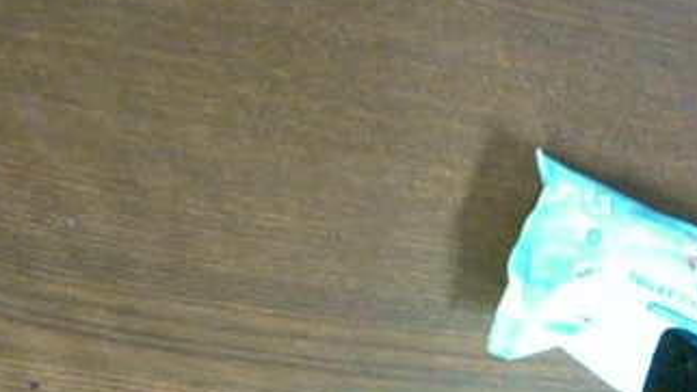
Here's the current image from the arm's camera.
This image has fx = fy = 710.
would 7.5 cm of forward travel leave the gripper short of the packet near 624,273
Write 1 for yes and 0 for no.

1

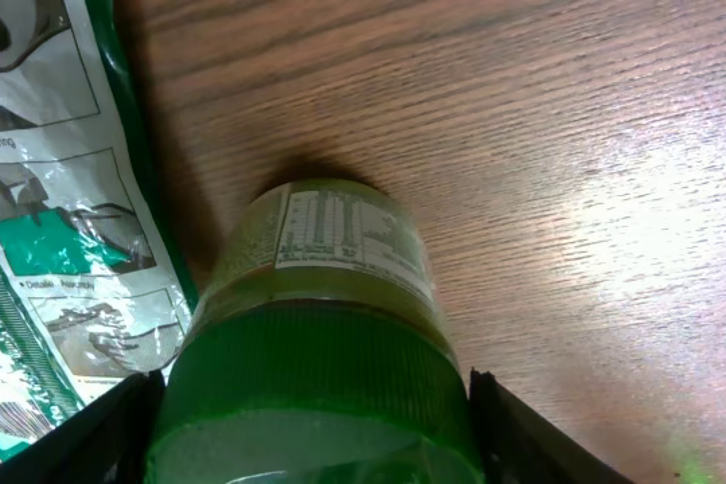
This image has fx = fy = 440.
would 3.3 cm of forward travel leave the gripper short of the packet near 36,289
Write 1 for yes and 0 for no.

1

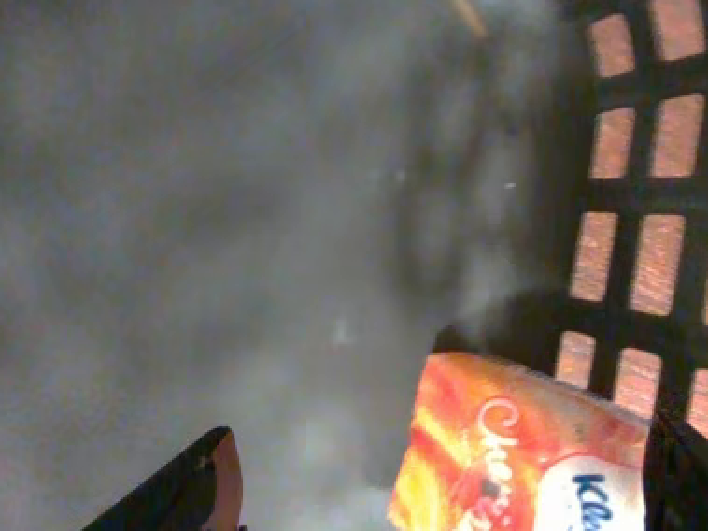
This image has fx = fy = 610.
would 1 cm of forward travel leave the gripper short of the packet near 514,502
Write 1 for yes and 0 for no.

1

